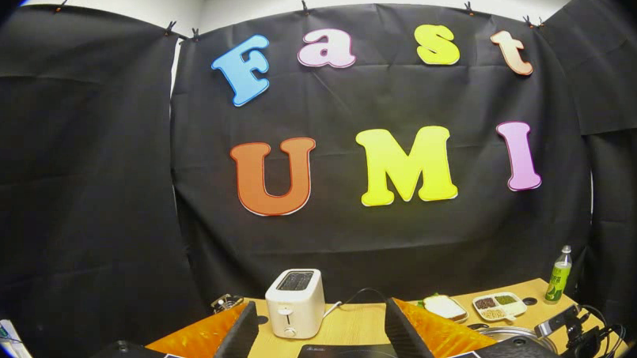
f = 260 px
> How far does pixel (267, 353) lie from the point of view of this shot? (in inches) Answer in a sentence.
Its depth is about 19.1 in.
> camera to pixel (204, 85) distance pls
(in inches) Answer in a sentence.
It's 37.7 in away.
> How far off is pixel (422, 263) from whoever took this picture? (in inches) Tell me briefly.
Close to 31.1 in.
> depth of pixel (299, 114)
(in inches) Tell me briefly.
36.0 in, roughly.
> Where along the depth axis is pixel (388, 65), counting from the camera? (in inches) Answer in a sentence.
That's 34.1 in.
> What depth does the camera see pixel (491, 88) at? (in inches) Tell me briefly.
Looks like 30.7 in.
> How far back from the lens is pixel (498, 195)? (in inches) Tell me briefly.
Approximately 29.7 in.
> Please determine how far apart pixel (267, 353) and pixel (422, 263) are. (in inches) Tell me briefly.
Around 24.1 in, point to point.
